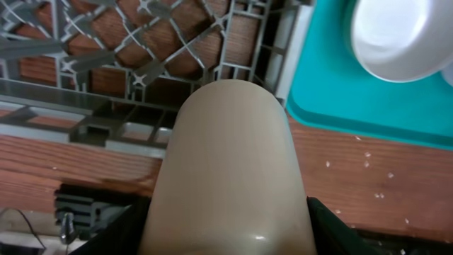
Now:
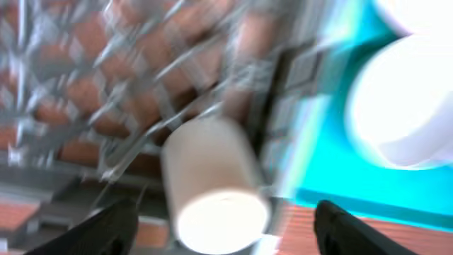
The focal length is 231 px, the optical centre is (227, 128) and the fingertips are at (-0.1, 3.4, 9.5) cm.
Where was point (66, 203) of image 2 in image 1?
[104, 117]
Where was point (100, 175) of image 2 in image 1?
[127, 101]
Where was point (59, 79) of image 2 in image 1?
[86, 15]
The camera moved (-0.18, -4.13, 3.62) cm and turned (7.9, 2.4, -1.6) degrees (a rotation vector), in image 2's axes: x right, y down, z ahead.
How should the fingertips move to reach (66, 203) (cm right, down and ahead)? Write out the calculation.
In image 1: (104, 117)
Lens distortion: small
Corrected for the turn = (104, 117) rotated by (-7.9, -2.4, 1.6) degrees = (91, 145)
Shift in y = 145 - 203 = -58 px
Pixels from centre = 145 - 128 = 17 px
Depth = (focal length * move down - pixels from centre * move ahead) / shift = (231 * (-4.13) - 17 * 3.62) / (-58) = (-954.03 - 61.54) / (-58) = -1015.57 / (-58) = 17.5 cm
Right of the camera ~ -12.3 cm
Down from the camera ~ 5.8 cm
Offset = (right, down, depth) - fingertips = (-12.3, 5.8, 17.5) - (-0.1, 3.4, 9.5) = (-12.2, 2.4, 8.0) cm
Between the fingers? no
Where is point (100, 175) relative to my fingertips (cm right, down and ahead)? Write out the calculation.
In image 1: (127, 101)
Lens distortion: small
Corrected for the turn = (127, 101) rotated by (-7.9, -2.4, 1.6) degrees = (116, 130)
Shift in y = 130 - 175 = -45 px
Pixels from centre = 130 - 128 = 2 px
Depth = (focal length * move down - pixels from centre * move ahead) / shift = (231 * (-4.13) - 2 * 3.62) / (-45) = (-954.03 - 7.24) / (-45) = -961.27 / (-45) = 21.4 cm
Right of the camera = (x - centre x) * depth / focal length = (100 - 227) * 21.4 / 231 = -11.8 cm
Down from the camera = (y - centre y) * depth / focal length = (175 - 128) * 21.4 / 231 = 4.4 cm
Offset = (right, down, depth) - fingertips = (-11.8, 4.4, 21.4) - (-0.1, 3.4, 9.5) = (-11.7, 1.0, 11.9) cm
Between the fingers? no
